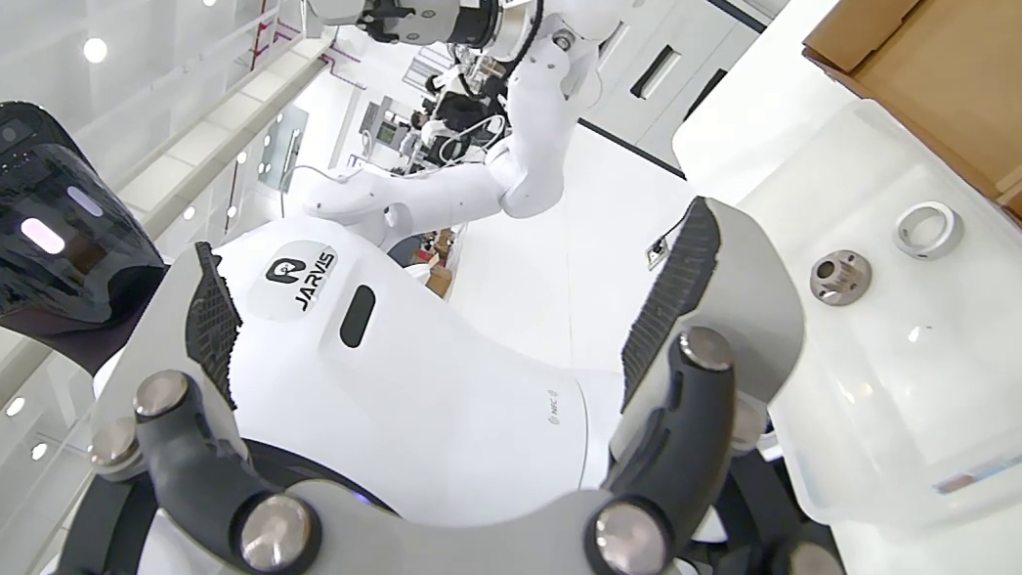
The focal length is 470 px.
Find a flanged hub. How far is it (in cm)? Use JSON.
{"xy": [841, 277], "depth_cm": 41.8}
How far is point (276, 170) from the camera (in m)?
6.152
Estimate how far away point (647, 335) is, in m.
0.085
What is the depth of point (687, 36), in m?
0.938
